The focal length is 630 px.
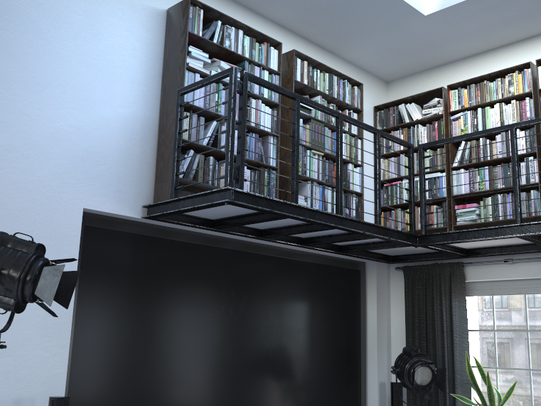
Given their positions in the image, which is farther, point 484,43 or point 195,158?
point 484,43

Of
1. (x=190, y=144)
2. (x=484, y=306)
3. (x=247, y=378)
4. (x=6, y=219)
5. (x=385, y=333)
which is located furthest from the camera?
(x=385, y=333)

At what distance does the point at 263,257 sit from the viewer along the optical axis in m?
5.61

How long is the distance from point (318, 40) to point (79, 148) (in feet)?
9.65

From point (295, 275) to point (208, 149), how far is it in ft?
5.48

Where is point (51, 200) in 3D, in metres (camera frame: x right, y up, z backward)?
(-1.43, 0.02, -4.13)

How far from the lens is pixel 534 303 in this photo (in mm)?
5784

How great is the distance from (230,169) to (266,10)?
2315 millimetres

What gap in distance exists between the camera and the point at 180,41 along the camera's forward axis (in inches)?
189

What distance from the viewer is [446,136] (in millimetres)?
6269

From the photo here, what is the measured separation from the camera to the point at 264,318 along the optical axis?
551cm

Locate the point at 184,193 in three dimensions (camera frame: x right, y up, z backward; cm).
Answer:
(-67, 8, -490)

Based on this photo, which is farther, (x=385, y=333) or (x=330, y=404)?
(x=385, y=333)

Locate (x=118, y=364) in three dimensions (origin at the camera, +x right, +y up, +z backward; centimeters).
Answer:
(-107, -113, -445)

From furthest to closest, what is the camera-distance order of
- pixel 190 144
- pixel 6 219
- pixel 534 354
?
pixel 534 354 → pixel 190 144 → pixel 6 219

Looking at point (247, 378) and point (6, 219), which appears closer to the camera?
point (6, 219)

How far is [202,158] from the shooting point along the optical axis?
4.76 m

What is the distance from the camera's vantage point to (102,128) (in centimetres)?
447

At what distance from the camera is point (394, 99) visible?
7.14 meters

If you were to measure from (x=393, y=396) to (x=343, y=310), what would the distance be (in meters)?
0.96

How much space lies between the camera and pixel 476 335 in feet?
20.1

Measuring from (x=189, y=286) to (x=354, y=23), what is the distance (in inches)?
115

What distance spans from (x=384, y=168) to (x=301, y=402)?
8.48ft
